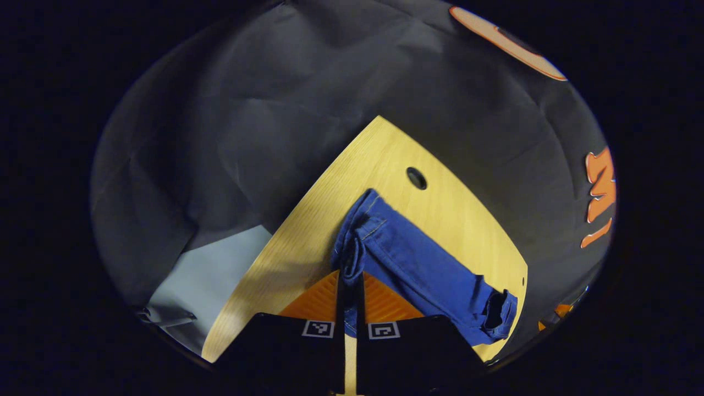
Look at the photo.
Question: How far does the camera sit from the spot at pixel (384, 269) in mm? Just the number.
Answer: 198

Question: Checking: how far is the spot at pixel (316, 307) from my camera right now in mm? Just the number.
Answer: 87

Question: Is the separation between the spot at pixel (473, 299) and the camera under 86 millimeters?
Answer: nope

